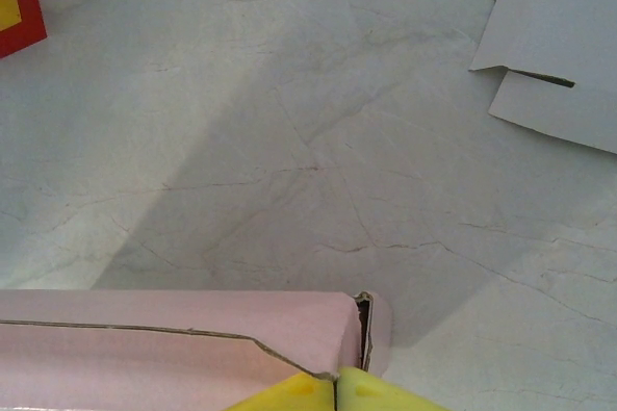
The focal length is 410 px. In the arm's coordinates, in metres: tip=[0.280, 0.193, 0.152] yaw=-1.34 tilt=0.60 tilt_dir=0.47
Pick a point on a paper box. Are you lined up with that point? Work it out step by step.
Paper box: pixel (581, 48)
Where the gripper would land, going straight down: (374, 328)
Gap right in the picture ~ 0.106 m
Gap up in the picture ~ 0.137 m
Picture right, in the arm's axes = (cos(yaw), sin(yaw)) = (cos(-1.34), sin(-1.34)) = (0.229, -0.973)
Picture up, in the arm's axes = (-sin(yaw), cos(yaw)) = (0.973, 0.229)
Move = gap right * picture right + gap up * picture up = 0.106 * (0.229, -0.973) + 0.137 * (0.973, 0.229) = (0.158, -0.072) m
Target = tip + move = (0.280, 0.193) + (0.158, -0.072) = (0.438, 0.121) m
Length of the move = sqrt(0.158**2 + (-0.072)**2) = 0.174 m
Lined up (within 0.02 m)? 0.174 >= 0.02, so no
